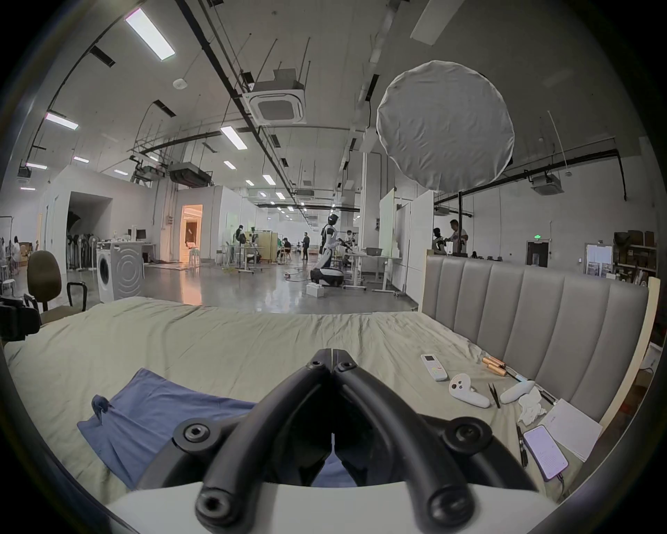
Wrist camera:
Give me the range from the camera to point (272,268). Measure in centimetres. 609.5 centimetres
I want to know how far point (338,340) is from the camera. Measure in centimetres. 73.8 centimetres
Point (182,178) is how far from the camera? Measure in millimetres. 5076 millimetres
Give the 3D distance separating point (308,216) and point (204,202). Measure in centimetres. 403.1 centimetres
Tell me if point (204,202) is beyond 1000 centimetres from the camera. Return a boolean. false
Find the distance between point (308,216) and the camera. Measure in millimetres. 7220 millimetres
